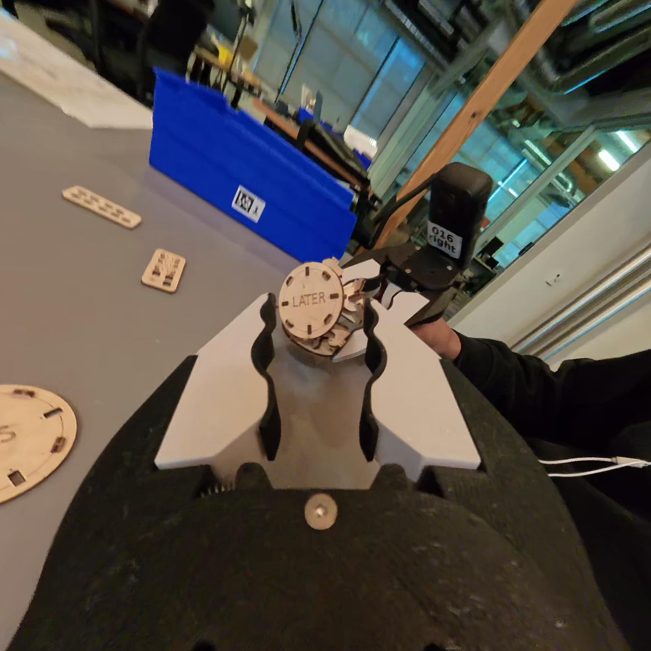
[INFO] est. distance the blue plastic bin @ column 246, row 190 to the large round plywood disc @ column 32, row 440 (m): 0.34
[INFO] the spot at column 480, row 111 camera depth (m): 2.18
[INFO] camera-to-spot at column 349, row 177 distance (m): 1.48
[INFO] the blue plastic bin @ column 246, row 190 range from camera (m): 0.36
